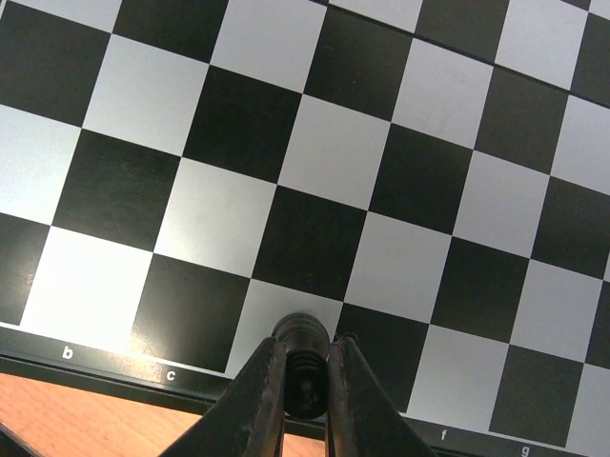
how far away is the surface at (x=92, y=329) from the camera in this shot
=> The surface at (x=92, y=329) sits about 0.115 metres away.
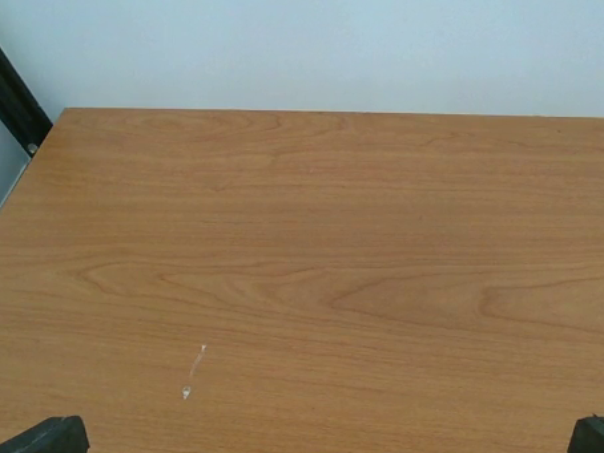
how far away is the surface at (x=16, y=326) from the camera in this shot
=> The surface at (x=16, y=326) sits about 0.393 metres away.
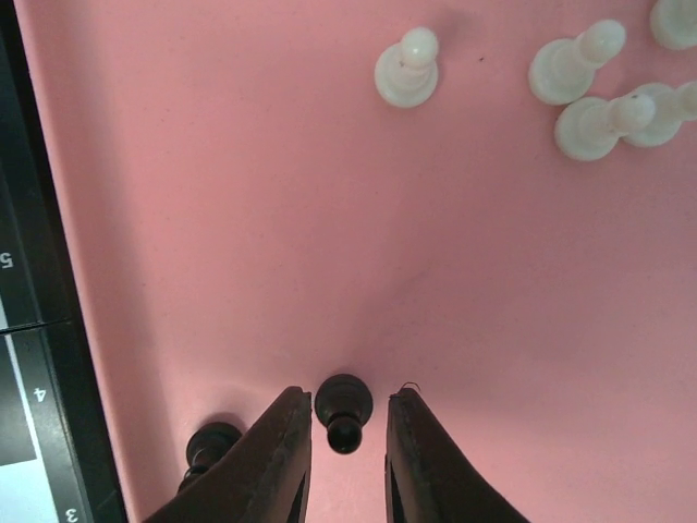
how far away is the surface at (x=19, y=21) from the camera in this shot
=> The surface at (x=19, y=21) sits about 0.099 metres away.
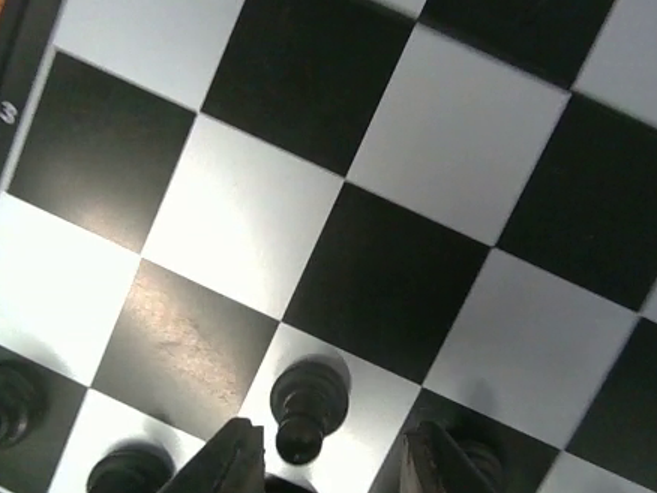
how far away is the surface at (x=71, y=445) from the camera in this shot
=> The surface at (x=71, y=445) sits about 0.129 metres away.
